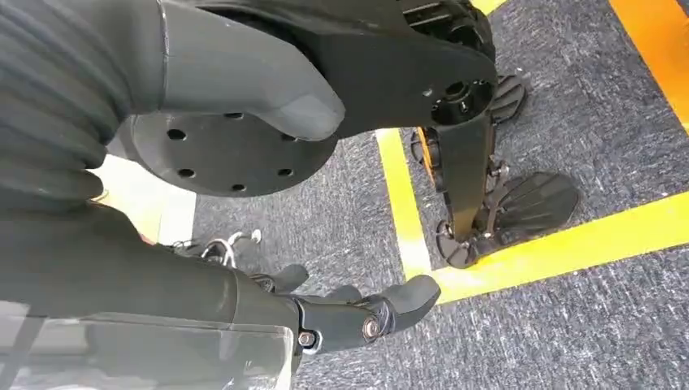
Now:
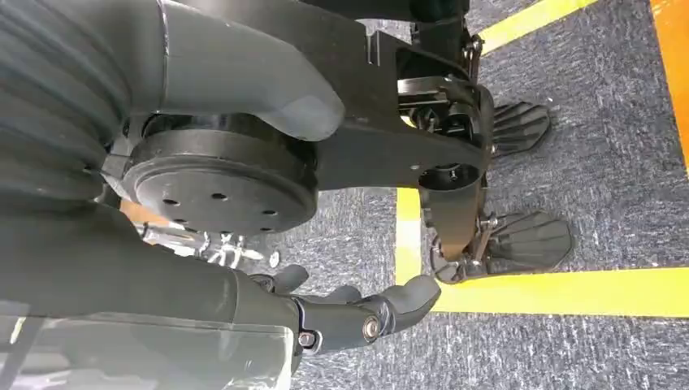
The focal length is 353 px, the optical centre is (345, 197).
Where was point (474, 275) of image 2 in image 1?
[487, 252]
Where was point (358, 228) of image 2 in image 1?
[356, 238]
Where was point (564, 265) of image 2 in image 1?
[575, 218]
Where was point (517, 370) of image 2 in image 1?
[556, 338]
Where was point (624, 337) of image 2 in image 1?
[656, 273]
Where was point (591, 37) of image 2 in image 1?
[543, 7]
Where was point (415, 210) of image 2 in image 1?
[412, 208]
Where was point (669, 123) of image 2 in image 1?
[637, 62]
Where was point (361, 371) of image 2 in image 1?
[389, 386]
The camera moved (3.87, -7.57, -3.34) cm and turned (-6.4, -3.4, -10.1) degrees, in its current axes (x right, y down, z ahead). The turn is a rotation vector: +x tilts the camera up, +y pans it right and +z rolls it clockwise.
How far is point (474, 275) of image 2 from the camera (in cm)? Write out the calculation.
Match in image 1: (487, 252)
Lens distortion: small
With the camera's turn undone = (487, 252) rotated by (6.4, 3.4, 10.1) degrees = (501, 239)
Parallax in y = 239 - 275 = -36 px
Pixels from centre = 239 - 197 = 42 px
Depth = (focal length * move down - pixels from centre * move ahead) / parallax = (353 * (-7.57) - 42 * (-3.34)) / (-36) = (-2672.21 - (-140.28)) / (-36) = -2531.93 / (-36) = 70.3 cm
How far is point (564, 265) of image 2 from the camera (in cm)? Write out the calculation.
Match in image 1: (575, 218)
Lens distortion: small
With the camera's turn undone = (575, 218) rotated by (6.4, 3.4, 10.1) degrees = (600, 222)
Parallax in y = 222 - 265 = -43 px
Pixels from centre = 222 - 197 = 25 px
Depth = (focal length * move down - pixels from centre * move ahead) / parallax = (353 * (-7.57) - 25 * (-3.34)) / (-43) = (-2672.21 - (-83.5)) / (-43) = -2588.71 / (-43) = 60.2 cm
